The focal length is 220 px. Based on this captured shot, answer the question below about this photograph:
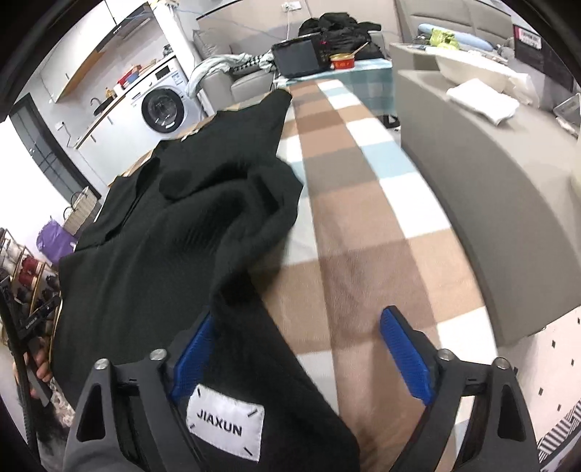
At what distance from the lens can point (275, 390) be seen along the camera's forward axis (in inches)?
4.68

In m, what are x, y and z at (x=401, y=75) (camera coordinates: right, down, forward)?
(0.159, -0.275, 0.238)

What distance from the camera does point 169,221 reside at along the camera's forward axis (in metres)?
0.206

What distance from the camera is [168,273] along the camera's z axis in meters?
0.193

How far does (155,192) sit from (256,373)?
1.081ft

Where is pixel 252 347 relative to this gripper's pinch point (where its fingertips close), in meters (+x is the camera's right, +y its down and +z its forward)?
(-0.032, 0.025, 0.004)

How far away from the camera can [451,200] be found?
229mm

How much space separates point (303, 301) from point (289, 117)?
32.1cm

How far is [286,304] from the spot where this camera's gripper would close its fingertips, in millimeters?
28

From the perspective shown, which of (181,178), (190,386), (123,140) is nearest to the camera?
(190,386)

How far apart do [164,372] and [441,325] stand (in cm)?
14.8

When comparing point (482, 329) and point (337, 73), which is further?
point (337, 73)

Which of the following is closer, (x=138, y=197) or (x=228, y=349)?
(x=228, y=349)

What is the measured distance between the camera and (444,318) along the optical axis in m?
0.116

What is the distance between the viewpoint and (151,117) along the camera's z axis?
5.260ft

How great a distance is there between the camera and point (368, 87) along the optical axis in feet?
2.742

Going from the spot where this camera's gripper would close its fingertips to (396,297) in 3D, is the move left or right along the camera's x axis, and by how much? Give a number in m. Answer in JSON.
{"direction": "right", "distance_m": 0.062}

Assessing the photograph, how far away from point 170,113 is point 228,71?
840 mm

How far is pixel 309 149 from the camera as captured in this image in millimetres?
255

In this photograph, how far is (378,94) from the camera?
0.859m

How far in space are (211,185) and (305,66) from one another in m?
1.014

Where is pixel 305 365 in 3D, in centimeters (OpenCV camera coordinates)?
(0.4, 7.1, 12.8)

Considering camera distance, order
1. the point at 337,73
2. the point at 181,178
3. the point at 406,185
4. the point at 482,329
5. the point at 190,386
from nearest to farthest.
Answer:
the point at 190,386 < the point at 482,329 < the point at 406,185 < the point at 181,178 < the point at 337,73

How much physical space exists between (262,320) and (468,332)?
5.53 inches

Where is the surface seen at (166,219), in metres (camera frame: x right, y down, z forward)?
(-0.144, -0.036, 0.209)

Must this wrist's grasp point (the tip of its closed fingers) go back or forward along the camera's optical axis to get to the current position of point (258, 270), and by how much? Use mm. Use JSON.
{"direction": "forward", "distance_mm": 49}

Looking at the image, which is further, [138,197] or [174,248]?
[138,197]
